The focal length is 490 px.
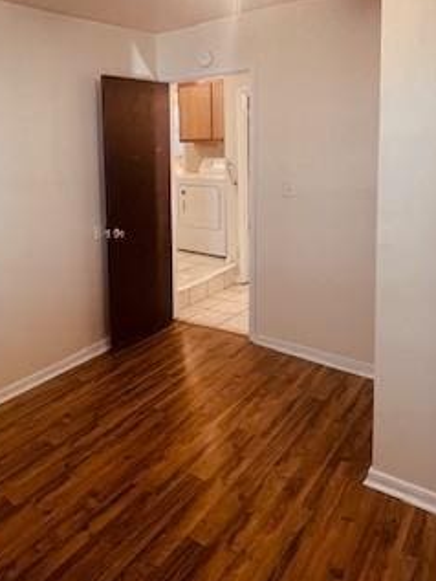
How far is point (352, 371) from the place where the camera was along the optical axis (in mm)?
3310

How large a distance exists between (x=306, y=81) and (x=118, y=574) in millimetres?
2684

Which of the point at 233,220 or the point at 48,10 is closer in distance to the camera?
the point at 48,10

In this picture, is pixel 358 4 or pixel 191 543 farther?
pixel 358 4

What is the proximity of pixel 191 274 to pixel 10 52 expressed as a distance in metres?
2.88

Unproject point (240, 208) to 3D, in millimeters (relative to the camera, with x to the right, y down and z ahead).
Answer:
(211, -883, 4997)

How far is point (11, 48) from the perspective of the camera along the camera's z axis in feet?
8.00

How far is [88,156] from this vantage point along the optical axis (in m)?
3.08

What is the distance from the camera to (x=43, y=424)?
2639 mm

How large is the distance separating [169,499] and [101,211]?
1.86 meters

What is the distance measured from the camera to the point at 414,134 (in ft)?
6.10

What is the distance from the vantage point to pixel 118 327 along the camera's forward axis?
11.5 feet

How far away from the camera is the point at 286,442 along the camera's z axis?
8.51ft

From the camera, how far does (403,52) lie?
1795 mm

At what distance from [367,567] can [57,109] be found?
8.73 feet

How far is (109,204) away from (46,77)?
3.05 feet

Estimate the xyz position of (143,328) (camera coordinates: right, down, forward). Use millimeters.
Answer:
(-580, 254, 3730)

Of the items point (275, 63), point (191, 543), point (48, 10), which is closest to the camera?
point (191, 543)

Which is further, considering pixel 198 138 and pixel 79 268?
pixel 198 138

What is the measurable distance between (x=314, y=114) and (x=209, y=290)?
2146mm

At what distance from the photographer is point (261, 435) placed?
8.65 feet

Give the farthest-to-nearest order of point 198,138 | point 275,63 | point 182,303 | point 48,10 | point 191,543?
point 198,138, point 182,303, point 275,63, point 48,10, point 191,543

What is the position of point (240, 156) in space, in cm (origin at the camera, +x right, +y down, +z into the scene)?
(21, -137, 481)
